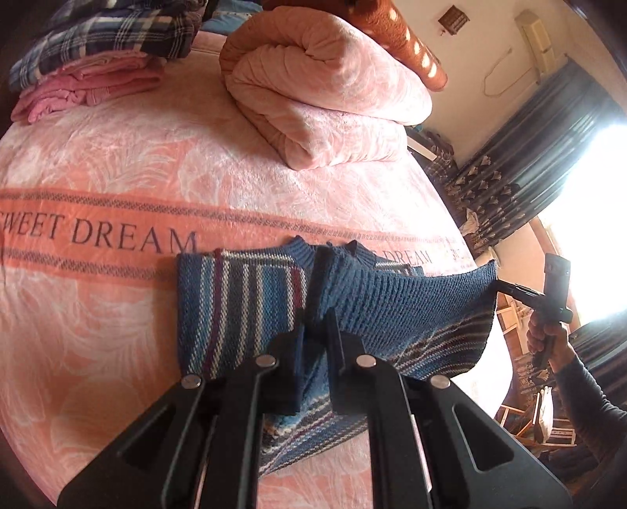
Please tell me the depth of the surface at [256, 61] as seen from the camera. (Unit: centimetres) approximately 41.2 centimetres
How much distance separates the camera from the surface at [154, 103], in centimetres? approximately 39.3 centimetres
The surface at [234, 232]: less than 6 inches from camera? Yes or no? no
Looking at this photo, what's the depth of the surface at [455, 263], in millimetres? approximately 740 millimetres
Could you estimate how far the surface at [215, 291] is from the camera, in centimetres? approximately 27.8 centimetres
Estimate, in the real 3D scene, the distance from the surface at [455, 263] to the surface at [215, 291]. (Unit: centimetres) approximately 76.9 centimetres
